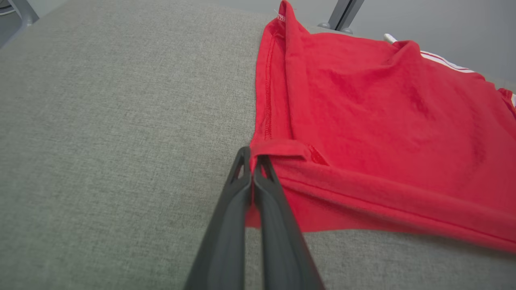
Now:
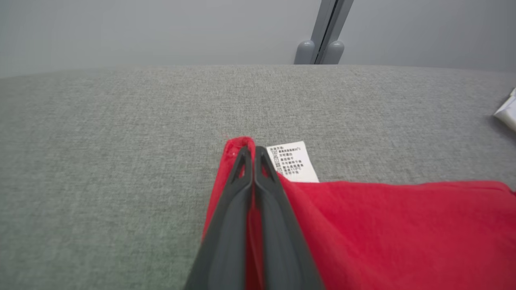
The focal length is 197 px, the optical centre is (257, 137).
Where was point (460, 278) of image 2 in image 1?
[370, 102]
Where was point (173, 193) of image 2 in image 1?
[246, 52]
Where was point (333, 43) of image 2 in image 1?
[344, 29]
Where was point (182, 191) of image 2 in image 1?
[250, 53]
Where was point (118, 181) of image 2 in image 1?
[218, 44]
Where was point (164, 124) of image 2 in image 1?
[238, 29]
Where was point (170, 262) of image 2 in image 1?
[246, 71]
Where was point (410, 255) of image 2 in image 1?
[349, 91]
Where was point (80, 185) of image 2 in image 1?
[199, 41]
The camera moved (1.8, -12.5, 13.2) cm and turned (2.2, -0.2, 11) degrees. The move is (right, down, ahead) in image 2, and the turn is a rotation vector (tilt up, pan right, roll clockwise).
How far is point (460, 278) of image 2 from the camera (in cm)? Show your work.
Match in image 1: (370, 102)
Lens distortion: too large to triangulate
Depth by eye ~ 9.0 cm
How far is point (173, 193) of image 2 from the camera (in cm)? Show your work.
Match in image 1: (246, 52)
Lens distortion: small
With the camera's turn undone = (246, 52) rotated by (-2.2, 0.2, -11) degrees = (232, 64)
Shift in y = 64 - 193 = -129 px
Pixels from centre = 64 - 137 = -73 px
Depth = (focal length * move down - pixels from centre * move ahead) / shift = (197 * (-12.5) - (-73) * 13.2) / (-129) = (-2462.5 - (-963.6)) / (-129) = -1498.9 / (-129) = 11.6 cm
